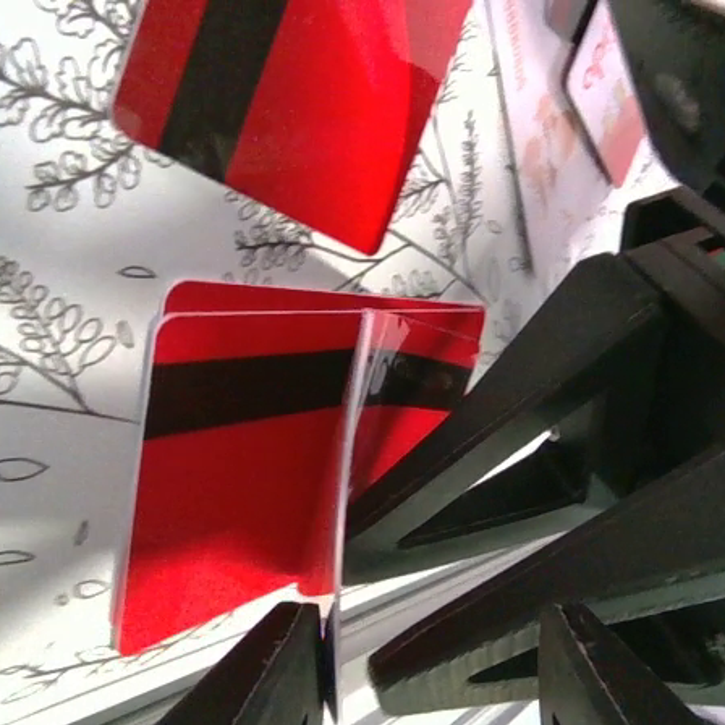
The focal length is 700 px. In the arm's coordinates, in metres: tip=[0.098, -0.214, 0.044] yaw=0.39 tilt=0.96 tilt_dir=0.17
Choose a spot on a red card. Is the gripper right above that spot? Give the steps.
Red card: at (279, 89)
Going straight down, the gripper lands at: (242, 520)
Error right in the picture ≈ 0.022 m
Error up in the picture ≈ 0.061 m
Picture right, in the arm's axes = (cos(yaw), sin(yaw)) = (cos(0.39), sin(0.39)) = (0.925, 0.380)
Picture up, in the arm's axes = (-sin(yaw), cos(yaw)) = (-0.380, 0.925)
Move = error right × picture right + error up × picture up = 0.022 × (0.925, 0.380) + 0.061 × (-0.380, 0.925) = (-0.003, 0.065) m
Target = tip + move = (0.098, -0.214) + (-0.003, 0.065) = (0.095, -0.149) m
Length of the move = √((-0.003)² + 0.065²) = 0.065 m
Lined up (within 0.02 m)? 0.065 ≥ 0.02, so no
